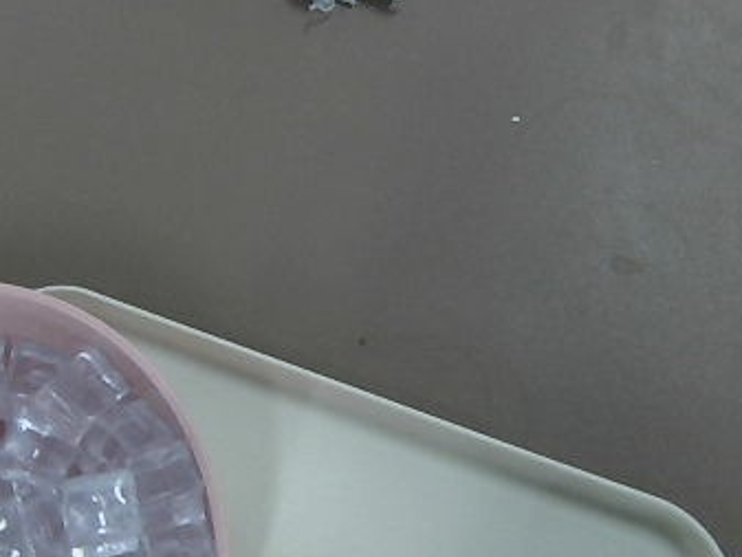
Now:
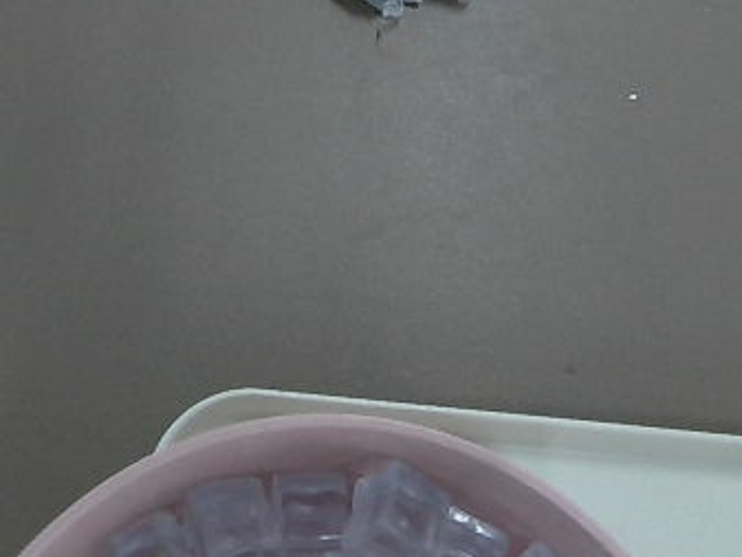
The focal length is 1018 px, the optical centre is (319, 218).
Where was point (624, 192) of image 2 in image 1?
[473, 202]
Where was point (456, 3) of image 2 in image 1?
[387, 10]
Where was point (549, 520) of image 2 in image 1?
[171, 418]
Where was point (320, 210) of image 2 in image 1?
[204, 163]
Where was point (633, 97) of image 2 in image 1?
[516, 122]
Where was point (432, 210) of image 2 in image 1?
[297, 182]
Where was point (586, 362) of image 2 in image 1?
[380, 339]
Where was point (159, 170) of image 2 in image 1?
[90, 105]
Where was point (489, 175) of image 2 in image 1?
[358, 163]
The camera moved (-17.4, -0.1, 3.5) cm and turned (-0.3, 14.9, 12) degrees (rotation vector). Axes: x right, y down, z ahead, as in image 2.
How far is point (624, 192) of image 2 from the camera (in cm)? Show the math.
Match in image 1: (473, 202)
Lens distortion: small
Without the rotation = (473, 202) rotated by (0.3, -14.9, -12) degrees = (201, 193)
Parallax in x = 201 − 624 = -423 px
Pixels from centre = 201 − 319 = -118 px
Depth = (focal length × move right − pixels from centre × move ahead) / parallax = (1018 × (-17.4) − (-118) × 3.5) / (-423) = (-17713.2 − (-413)) / (-423) = -17300.2 / (-423) = 40.9 cm
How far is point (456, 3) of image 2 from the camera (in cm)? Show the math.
Match in image 1: (387, 10)
Lens distortion: small
Without the rotation = (387, 10) rotated by (0.3, -14.9, -12) degrees = (75, 18)
Parallax in x = 75 − 456 = -381 px
Pixels from centre = 75 − 319 = -244 px
Depth = (focal length × move right − pixels from centre × move ahead) / parallax = (1018 × (-17.4) − (-244) × 3.5) / (-381) = (-17713.2 − (-854)) / (-381) = -16859.2 / (-381) = 44.2 cm
